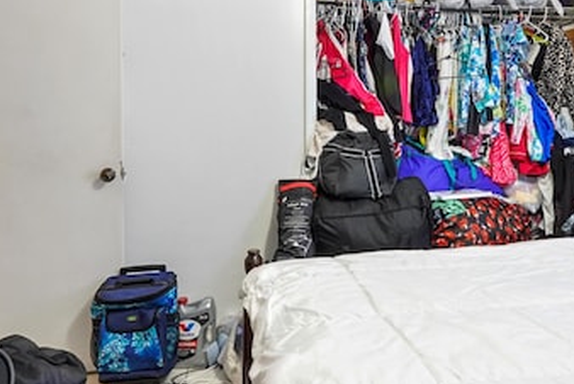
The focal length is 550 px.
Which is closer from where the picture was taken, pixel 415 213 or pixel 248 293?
pixel 248 293

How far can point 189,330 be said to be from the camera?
103 inches

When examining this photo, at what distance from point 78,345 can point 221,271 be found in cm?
72

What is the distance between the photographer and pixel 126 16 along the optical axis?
8.83 ft

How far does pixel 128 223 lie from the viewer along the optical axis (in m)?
2.74

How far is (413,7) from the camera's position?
10.0 ft

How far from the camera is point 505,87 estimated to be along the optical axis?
9.81 feet

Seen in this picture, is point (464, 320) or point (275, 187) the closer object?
point (464, 320)

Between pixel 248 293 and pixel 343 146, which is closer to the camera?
pixel 248 293

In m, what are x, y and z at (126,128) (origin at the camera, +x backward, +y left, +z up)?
(-2.72, 0.76, 0.31)

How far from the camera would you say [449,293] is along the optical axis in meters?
1.35

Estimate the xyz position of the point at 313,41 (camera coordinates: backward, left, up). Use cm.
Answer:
(-278, -14, 77)

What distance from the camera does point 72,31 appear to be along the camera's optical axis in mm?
2562

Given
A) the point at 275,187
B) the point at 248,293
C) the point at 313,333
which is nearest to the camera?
the point at 313,333

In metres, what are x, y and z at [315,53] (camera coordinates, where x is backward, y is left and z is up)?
(-2.80, -0.15, 0.71)

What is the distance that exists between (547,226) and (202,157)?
1.95 metres

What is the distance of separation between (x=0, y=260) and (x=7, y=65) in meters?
0.87

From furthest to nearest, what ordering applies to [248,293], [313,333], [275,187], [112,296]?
[275,187]
[112,296]
[248,293]
[313,333]

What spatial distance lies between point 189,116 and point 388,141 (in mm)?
1008

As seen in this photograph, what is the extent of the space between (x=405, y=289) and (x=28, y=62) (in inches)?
80.3

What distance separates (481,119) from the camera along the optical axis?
295cm

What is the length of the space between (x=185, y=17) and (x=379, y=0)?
1063mm

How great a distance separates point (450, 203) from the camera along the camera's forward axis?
2799mm
